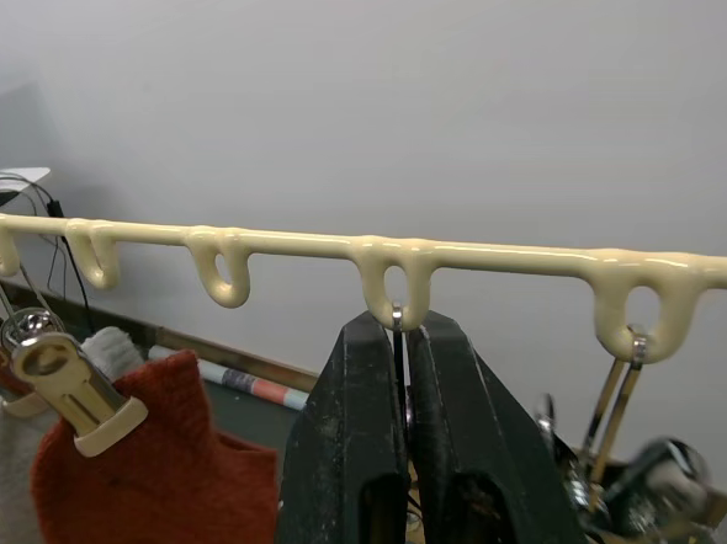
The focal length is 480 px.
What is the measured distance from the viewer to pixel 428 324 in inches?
3.35

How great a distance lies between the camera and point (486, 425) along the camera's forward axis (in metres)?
0.065

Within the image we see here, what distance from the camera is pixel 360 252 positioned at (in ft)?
0.287

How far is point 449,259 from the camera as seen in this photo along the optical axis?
85 mm

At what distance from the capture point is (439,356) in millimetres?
77

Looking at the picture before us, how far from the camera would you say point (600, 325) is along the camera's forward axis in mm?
82

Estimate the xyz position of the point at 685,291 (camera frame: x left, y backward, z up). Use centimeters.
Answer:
(-5.0, -7.4, -0.3)

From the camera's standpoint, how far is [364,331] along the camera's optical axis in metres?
0.084

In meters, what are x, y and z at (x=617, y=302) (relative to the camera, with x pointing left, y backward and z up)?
(-0.042, -0.079, -0.005)

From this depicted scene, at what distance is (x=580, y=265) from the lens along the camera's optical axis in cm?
7.8

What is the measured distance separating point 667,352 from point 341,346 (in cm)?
5.5

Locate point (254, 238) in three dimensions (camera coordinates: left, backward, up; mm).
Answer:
(21, -93, 7)

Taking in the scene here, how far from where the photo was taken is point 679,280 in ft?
0.243
